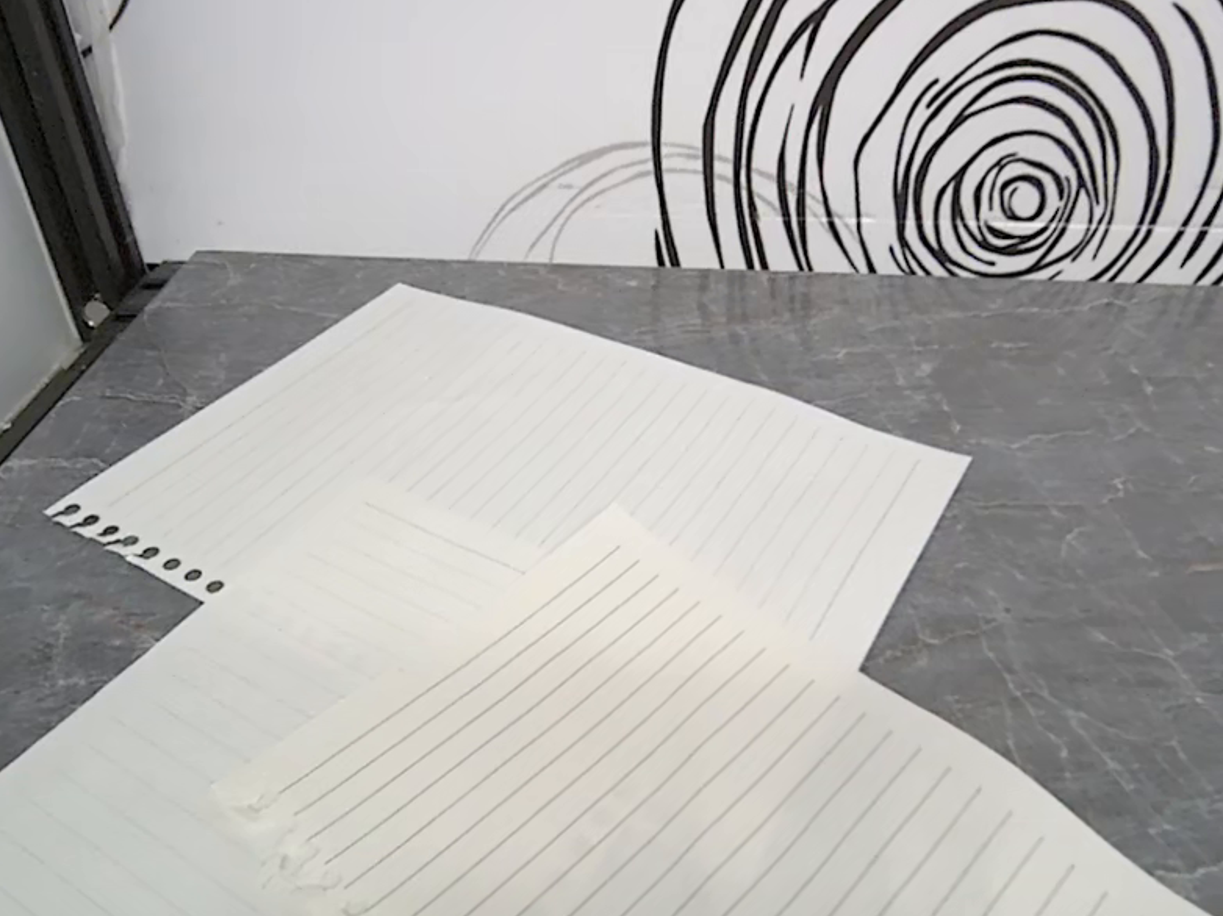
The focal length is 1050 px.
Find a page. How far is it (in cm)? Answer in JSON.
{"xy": [487, 408], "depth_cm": 38.1}
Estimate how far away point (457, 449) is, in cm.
36.3
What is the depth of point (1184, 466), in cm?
34.5
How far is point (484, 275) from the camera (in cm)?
46.3
